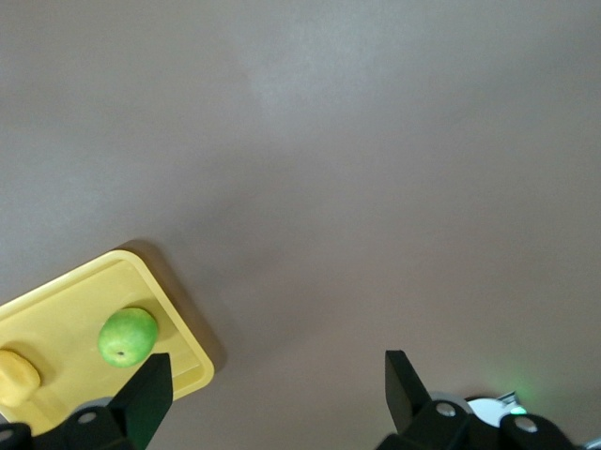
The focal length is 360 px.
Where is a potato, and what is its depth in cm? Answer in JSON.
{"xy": [17, 377], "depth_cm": 56.0}
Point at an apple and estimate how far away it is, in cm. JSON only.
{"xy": [128, 337], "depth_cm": 51.0}
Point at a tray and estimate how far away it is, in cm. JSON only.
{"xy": [190, 349], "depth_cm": 59.9}
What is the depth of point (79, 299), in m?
0.559
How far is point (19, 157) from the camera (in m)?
0.493
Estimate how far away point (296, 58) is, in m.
0.482
